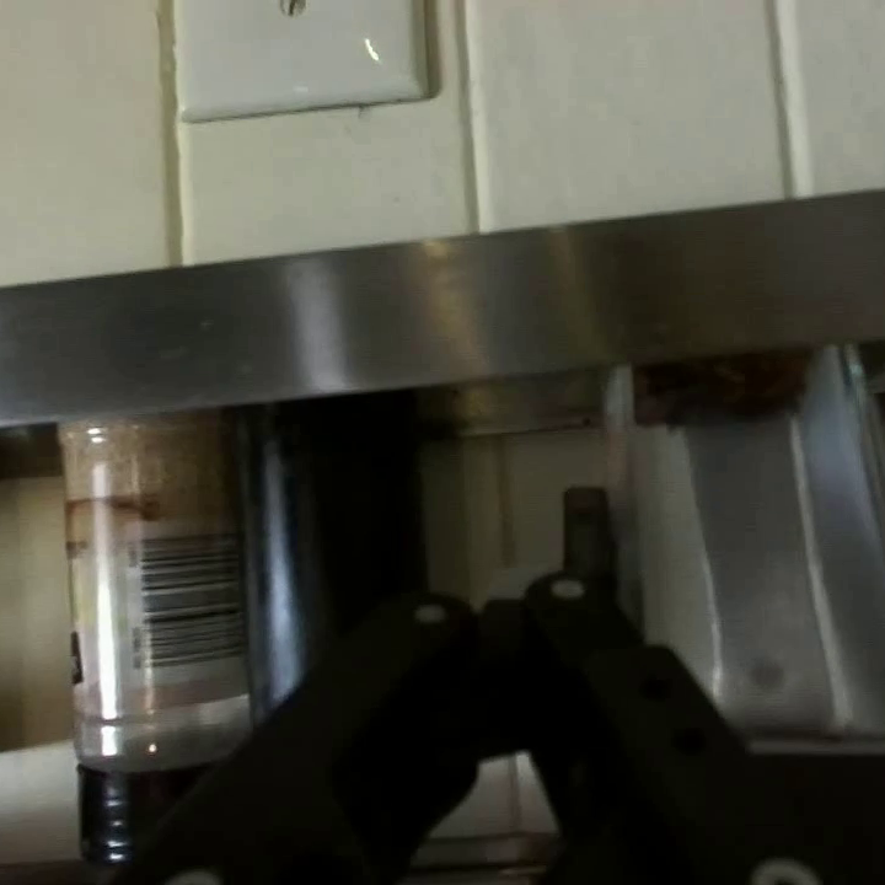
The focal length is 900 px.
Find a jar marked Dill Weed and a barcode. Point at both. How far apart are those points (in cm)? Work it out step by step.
Jar marked Dill Weed: pixel (162, 717), depth ≈ 19.4 cm
Barcode: pixel (189, 594), depth ≈ 19.8 cm
Difference in the image plane ≈ 2.6 cm
Depth difference = 19.8 - 19.4 = 0.4 cm
Straight-line distance = √(difference in the image plane² + depth difference²) = √(2.6² + 0.4²) = 2.6 cm
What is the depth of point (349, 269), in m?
0.15
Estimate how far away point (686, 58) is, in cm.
24.2
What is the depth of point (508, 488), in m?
0.24
